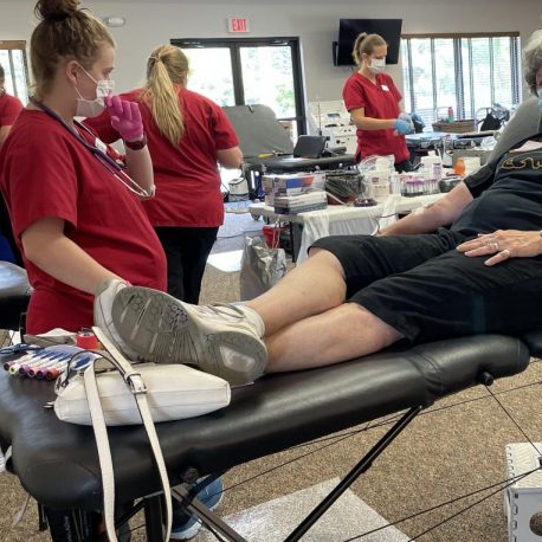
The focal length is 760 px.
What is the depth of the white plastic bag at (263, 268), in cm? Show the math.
Edge pixels: (256, 236), (256, 297)
Physical span ≈ 27.4 cm
Span in the image = 297 − 236 = 61 px
Depth = focal length × physical span / span in the image = 760 × 27.4 / 61 = 341.4 cm
